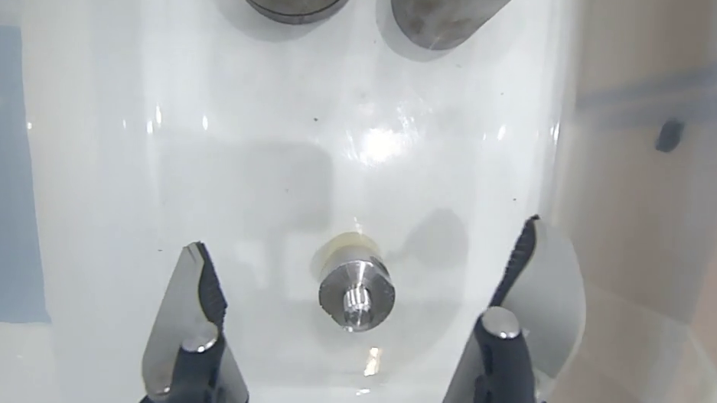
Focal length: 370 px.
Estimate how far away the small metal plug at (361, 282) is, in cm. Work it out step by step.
Physical size: about 2.4 cm
Endpoints: (328, 313), (382, 264)
Apparent size = sqrt((382 - 328)^2 + (313 - 264)^2) = 73 px
Depth = focal length * physical size / apparent size = 370 * 2.4 / 73 = 12.2 cm
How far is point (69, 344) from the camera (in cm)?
16.3
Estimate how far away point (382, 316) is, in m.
0.121
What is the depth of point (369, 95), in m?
0.150
